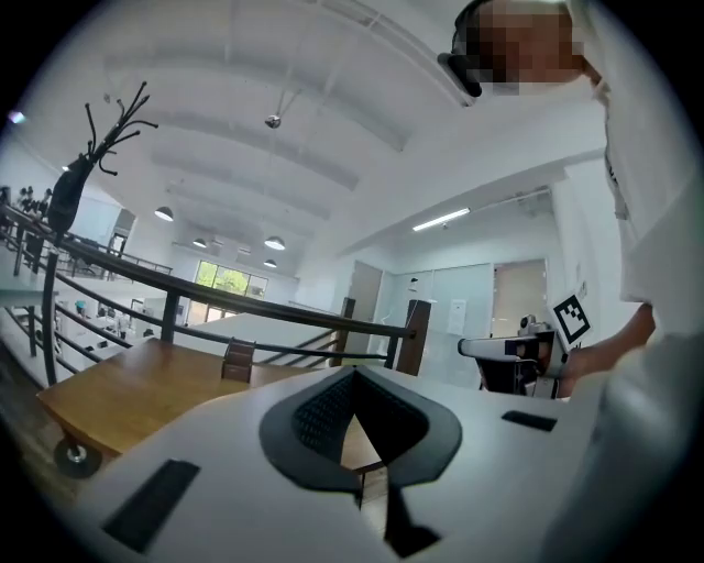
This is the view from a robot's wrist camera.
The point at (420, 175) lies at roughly 164 cm from the camera.
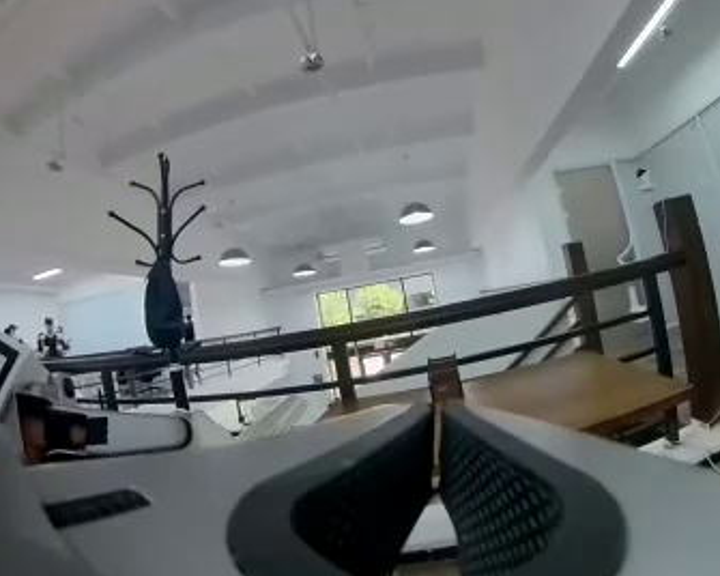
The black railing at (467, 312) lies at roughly 126 cm from the camera.
